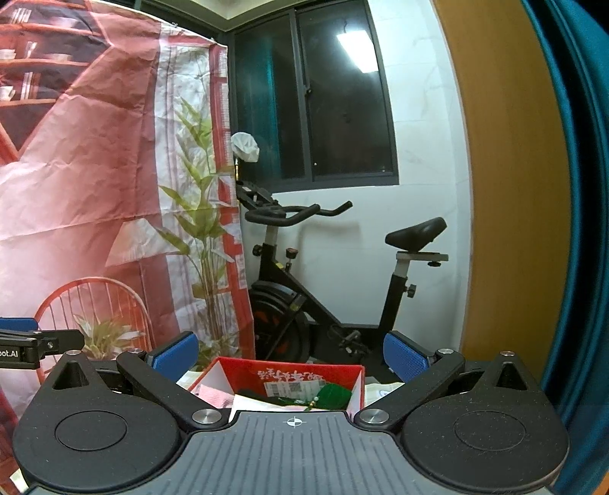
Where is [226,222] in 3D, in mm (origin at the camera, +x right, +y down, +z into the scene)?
(-264, -178, 1122)

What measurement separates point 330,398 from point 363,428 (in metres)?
0.484

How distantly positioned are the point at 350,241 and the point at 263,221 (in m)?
0.550

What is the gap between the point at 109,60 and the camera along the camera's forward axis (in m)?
0.558

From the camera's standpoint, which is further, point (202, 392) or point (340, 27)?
point (340, 27)

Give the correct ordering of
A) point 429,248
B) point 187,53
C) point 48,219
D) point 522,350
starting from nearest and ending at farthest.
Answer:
1. point 48,219
2. point 522,350
3. point 187,53
4. point 429,248

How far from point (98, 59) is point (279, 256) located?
1143mm

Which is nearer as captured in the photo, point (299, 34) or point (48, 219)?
point (48, 219)

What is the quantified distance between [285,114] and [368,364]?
59.09 inches

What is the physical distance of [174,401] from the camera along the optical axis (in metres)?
0.062

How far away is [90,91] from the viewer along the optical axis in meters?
0.540

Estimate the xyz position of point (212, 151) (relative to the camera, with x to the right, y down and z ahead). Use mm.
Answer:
(-312, -450, 1025)

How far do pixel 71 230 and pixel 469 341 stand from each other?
1.116 meters

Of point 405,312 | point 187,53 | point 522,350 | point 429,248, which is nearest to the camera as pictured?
point 522,350

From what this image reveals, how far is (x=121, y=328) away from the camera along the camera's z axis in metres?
0.727

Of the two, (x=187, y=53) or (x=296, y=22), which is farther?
(x=296, y=22)

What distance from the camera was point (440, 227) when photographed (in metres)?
0.880

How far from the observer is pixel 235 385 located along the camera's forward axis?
1.914ft

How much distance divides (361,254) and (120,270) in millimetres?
1081

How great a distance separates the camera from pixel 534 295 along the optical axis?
1.769 feet

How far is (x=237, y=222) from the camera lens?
3.873ft

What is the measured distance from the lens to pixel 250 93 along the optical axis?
1710mm

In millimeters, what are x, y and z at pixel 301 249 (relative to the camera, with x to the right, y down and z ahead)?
(53, -90, 1545)
